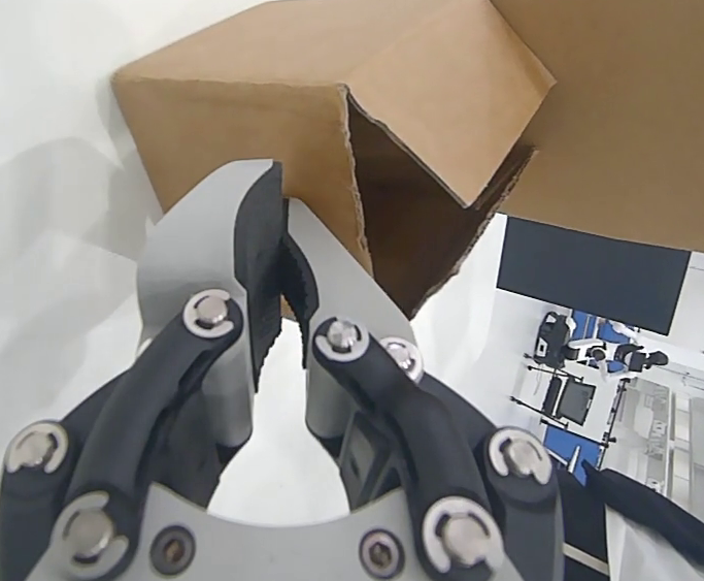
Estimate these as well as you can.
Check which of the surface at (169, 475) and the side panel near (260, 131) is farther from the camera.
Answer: the side panel near (260, 131)
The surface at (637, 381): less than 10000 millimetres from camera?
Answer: yes
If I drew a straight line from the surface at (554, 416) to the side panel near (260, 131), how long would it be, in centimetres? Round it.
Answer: around 655 centimetres
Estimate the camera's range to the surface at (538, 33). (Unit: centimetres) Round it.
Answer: around 16 centimetres
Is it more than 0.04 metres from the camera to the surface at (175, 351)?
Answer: yes
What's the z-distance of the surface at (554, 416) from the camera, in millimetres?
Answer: around 6100 millimetres
